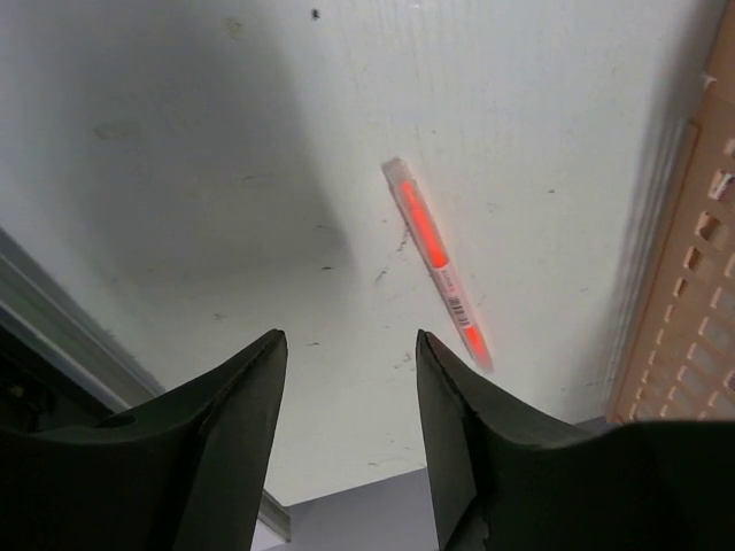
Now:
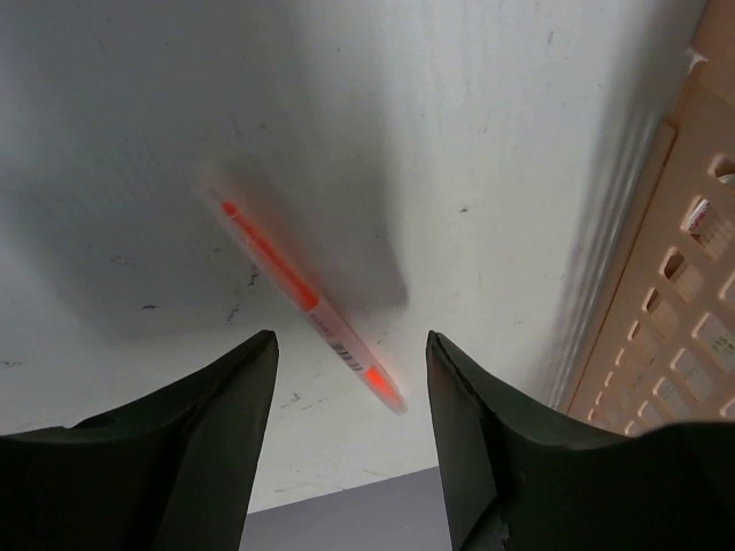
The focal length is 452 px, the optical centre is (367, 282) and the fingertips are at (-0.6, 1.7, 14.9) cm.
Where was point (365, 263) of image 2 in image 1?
[480, 232]
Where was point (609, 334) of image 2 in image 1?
[655, 308]
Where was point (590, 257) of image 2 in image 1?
[640, 230]
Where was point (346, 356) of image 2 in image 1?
[459, 310]
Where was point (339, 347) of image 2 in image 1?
[456, 301]
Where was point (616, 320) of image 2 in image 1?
[659, 295]
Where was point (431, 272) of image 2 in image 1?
[524, 241]
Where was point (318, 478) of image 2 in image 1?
[407, 451]
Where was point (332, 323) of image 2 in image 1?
[455, 279]
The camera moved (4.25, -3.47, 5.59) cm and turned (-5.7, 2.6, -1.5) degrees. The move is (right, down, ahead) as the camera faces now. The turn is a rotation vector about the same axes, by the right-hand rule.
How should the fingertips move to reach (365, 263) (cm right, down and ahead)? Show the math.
In image 1: (480, 232)
Lens distortion: small
With the camera's turn undone = (480, 232) rotated by (5.7, -2.6, 1.5) degrees = (462, 189)
Parallax in x = 462 - 365 = 97 px
Pixels from centre = 462 - 367 = 95 px
Depth = (focal length · move right - pixels from centre · move ahead) / parallax = (452 · 4.25 - 95 · 5.59) / 97 = (1921 - 531.05) / 97 = 1389.95 / 97 = 14.3 cm
Right of the camera = (x - centre x) · depth / focal length = (365 - 367) · 14.3 / 452 = -0.1 cm
Down from the camera = (y - centre y) · depth / focal length = (263 - 282) · 14.3 / 452 = -0.6 cm
Offset = (right, down, depth) - fingertips = (-0.1, -0.6, 14.3) - (-0.6, 1.7, 14.9) = (0.5, -2.3, -0.6) cm
Between the fingers? no
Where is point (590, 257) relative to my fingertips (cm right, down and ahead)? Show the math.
In image 1: (640, 230)
Lens distortion: small
With the camera's turn undone = (640, 230) rotated by (5.7, -2.6, 1.5) degrees = (619, 193)
Parallax in y = 193 - 257 = -64 px
Pixels from centre = 193 - 282 = -89 px
Depth = (focal length · move down - pixels from centre · move ahead) / parallax = (452 · (-3.47) - (-89) · 5.59) / (-64) = (-1568.44 - (-497.51)) / (-64) = -1070.93 / (-64) = 16.7 cm
Right of the camera = (x - centre x) · depth / focal length = (590 - 367) · 16.7 / 452 = 8.2 cm
Down from the camera = (y - centre y) · depth / focal length = (257 - 282) · 16.7 / 452 = -0.9 cm
Offset = (right, down, depth) - fingertips = (8.2, -0.9, 16.7) - (-0.6, 1.7, 14.9) = (8.8, -2.6, 1.8) cm
Between the fingers? no
